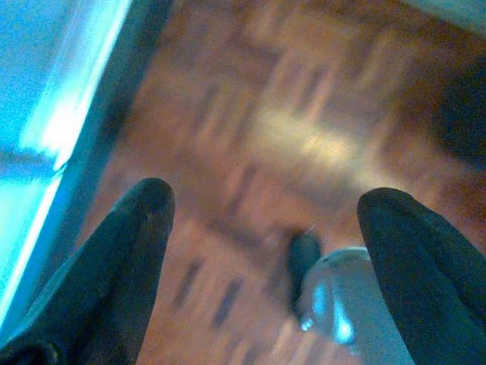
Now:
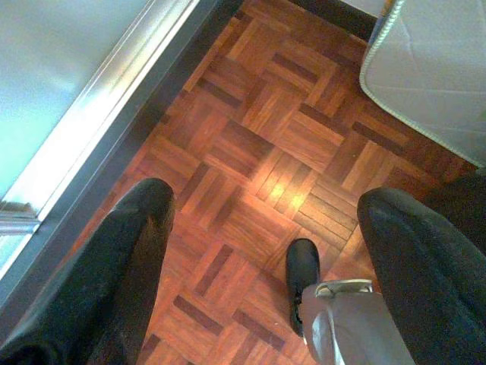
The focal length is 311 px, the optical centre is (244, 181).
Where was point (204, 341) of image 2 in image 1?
[251, 264]
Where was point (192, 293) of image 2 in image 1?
[229, 222]
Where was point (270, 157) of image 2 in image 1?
[279, 70]
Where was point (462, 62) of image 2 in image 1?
out of view
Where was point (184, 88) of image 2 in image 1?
[172, 16]
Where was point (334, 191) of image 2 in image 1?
[353, 91]
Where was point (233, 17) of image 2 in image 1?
out of view
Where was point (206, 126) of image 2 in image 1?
[206, 52]
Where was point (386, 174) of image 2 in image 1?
[405, 61]
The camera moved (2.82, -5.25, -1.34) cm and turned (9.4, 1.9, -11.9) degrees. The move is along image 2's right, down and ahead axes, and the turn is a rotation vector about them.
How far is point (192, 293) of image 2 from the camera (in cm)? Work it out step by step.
Same point in image 1: (229, 222)
Lens distortion: small
Without the rotation = (229, 222) rotated by (-9.4, -1.9, 11.9) degrees = (204, 270)
Shift in y = 270 - 293 = -23 px
Pixels from centre = 270 - 181 = 89 px
Depth = (focal length * move down - pixels from centre * move ahead) / shift = (311 * (-5.25) - 89 * (-1.34)) / (-23) = (-1632.75 - (-119.26)) / (-23) = -1513.49 / (-23) = 65.8 cm
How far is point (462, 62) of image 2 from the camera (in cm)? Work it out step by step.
Same point in image 1: out of view, so can't triangulate
Depth by eye: about 43.7 cm
